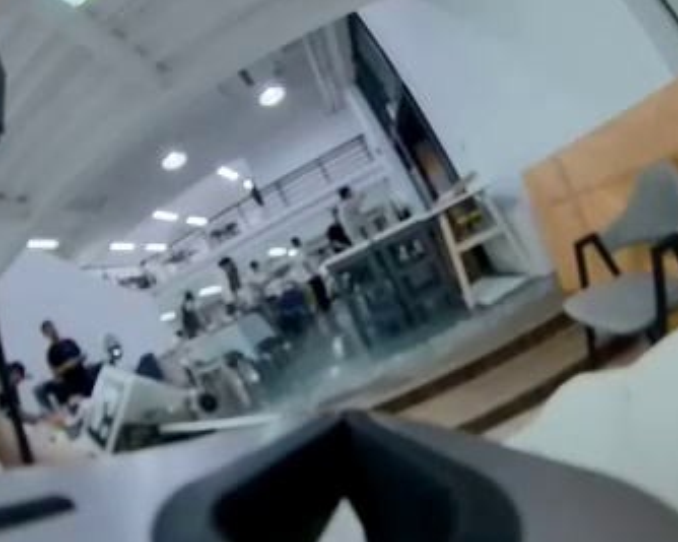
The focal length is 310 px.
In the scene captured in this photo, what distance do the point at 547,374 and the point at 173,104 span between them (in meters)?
2.885

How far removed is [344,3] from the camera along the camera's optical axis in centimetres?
175.2

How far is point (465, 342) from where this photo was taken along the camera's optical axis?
1.698 meters

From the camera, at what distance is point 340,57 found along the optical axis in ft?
18.348

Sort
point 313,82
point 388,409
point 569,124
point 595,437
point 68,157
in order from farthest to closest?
point 313,82 → point 68,157 → point 388,409 → point 569,124 → point 595,437

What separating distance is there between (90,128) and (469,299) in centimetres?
321.8

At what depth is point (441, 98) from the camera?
234.8 cm

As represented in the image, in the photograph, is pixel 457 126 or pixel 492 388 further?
pixel 457 126

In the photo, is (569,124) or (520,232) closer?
(569,124)

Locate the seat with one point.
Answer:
(632, 301)

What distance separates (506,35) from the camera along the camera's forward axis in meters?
1.206

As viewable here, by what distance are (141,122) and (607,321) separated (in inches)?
113.85

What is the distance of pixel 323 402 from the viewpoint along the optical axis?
1.861 metres

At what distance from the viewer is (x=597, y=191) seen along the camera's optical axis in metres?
1.106

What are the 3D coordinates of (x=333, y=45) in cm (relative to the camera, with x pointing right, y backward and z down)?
(-10.3, -511.5, -442.5)

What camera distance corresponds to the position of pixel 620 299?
2.579 feet

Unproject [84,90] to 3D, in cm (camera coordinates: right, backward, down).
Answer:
(-178.9, -154.9, -125.0)

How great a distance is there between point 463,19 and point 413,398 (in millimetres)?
2243
